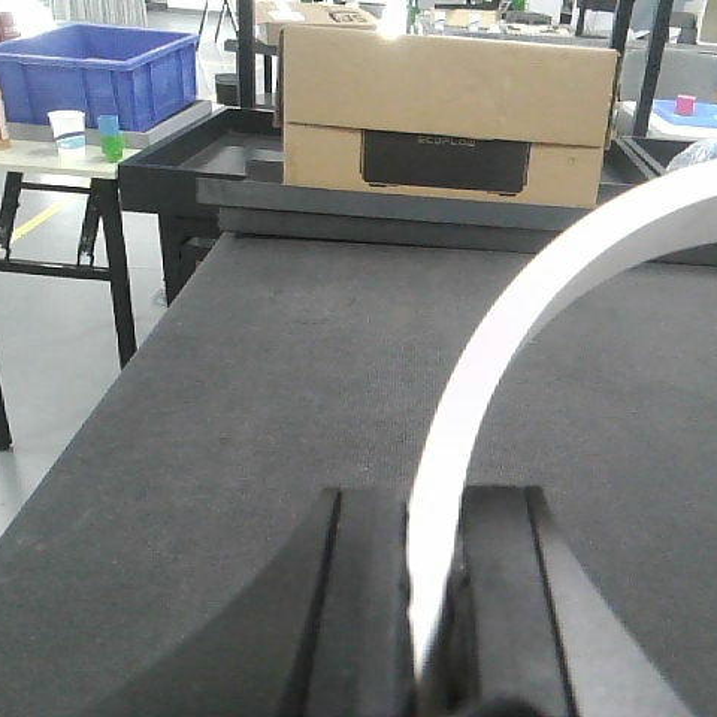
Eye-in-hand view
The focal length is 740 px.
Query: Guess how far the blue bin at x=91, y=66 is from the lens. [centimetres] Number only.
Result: 157.0
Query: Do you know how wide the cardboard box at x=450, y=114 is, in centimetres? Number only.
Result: 21.7
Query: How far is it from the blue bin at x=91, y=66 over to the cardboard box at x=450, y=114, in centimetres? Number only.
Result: 92.7
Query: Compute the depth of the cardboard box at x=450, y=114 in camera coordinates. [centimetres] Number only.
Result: 104.5
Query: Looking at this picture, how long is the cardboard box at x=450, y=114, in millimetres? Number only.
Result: 454
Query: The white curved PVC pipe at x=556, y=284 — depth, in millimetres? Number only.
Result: 133
